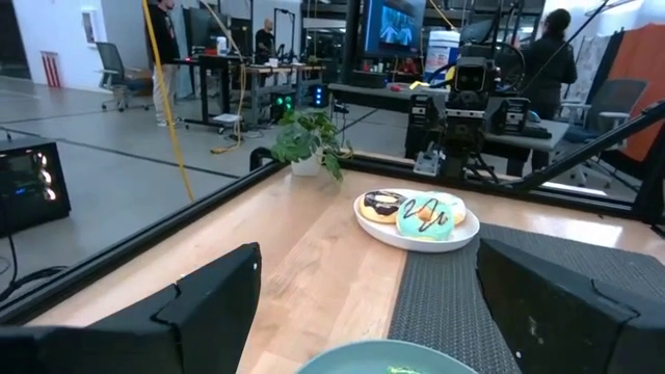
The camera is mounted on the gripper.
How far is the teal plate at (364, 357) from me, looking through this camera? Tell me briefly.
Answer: Looks like 28.6 cm.
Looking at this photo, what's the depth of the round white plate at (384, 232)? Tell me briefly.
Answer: 47.1 cm from the camera.
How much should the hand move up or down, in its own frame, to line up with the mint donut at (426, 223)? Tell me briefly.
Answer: The gripper should go 15.3 cm down.
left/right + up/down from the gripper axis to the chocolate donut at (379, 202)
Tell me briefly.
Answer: You'd move 6.0 cm right and 14.6 cm down.
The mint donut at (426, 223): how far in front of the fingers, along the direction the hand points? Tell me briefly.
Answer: Looks like 33.8 cm.
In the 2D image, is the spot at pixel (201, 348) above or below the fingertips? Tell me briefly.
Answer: The spot at pixel (201, 348) appears below the fingertips in the 2D image.
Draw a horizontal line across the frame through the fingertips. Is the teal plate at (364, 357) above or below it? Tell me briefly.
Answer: In the frame, the teal plate at (364, 357) is below the fingertips.
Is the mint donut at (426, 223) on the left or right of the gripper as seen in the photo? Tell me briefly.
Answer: Confirmed: right.
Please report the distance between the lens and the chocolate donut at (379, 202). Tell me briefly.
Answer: Roughly 54.0 cm from the viewpoint.
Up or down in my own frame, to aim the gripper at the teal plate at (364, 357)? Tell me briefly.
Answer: It's down in the gripper's frame.
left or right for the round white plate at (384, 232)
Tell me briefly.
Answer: Easy: right.
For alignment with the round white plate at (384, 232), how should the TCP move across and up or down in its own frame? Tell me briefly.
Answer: Move 5.8 cm right and 16.0 cm down.
